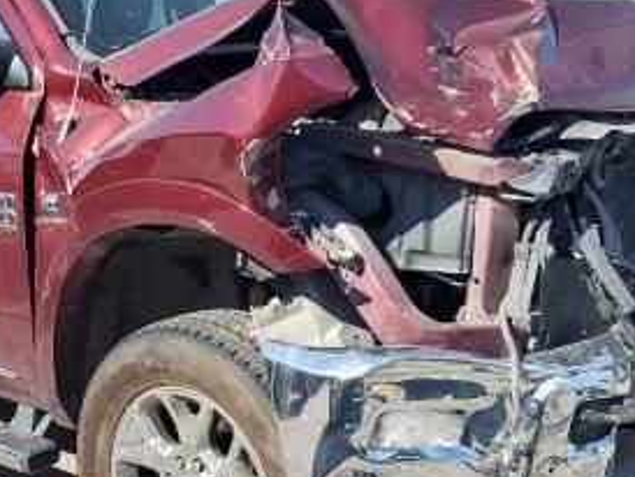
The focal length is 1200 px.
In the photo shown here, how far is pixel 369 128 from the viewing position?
2943mm

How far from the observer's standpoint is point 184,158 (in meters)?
2.89

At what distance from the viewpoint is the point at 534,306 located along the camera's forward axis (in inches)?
111

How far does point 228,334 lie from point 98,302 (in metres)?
0.64

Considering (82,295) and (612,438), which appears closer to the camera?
(612,438)

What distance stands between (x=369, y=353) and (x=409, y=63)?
695 millimetres

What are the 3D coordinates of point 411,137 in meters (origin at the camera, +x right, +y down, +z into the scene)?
(0.22, -0.24, 2.86)

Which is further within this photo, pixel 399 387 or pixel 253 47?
pixel 253 47

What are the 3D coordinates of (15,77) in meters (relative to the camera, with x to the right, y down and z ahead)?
(-0.89, -0.48, 3.49)

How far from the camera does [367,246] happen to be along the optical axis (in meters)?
2.79

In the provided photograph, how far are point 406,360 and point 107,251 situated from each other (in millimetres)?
1047

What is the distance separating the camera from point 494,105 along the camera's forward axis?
9.28 ft

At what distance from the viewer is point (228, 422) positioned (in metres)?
3.01

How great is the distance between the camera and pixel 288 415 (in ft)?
8.83

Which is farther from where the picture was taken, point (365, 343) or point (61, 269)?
point (61, 269)

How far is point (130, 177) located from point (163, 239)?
24cm

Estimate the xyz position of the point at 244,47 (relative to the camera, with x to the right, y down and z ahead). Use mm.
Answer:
(-194, -502, 3164)

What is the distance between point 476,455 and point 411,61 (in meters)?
0.92

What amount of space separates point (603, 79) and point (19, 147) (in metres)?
1.62

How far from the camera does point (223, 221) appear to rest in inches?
112

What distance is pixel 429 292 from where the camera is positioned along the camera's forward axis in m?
3.00
